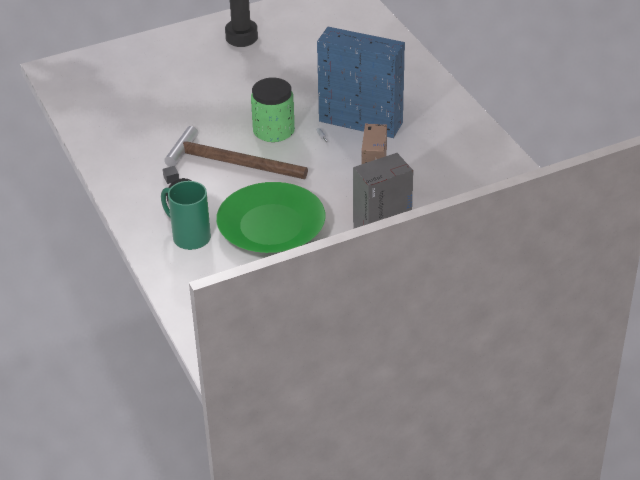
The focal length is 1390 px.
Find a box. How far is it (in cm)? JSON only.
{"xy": [381, 189], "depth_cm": 254.4}
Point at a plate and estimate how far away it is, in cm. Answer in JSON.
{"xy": [270, 217], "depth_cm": 270.6}
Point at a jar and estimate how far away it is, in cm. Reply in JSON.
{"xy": [272, 110], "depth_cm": 283.1}
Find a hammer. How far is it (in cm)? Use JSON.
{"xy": [229, 156], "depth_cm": 282.4}
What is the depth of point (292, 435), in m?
2.457
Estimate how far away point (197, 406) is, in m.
3.233
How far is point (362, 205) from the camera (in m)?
2.581
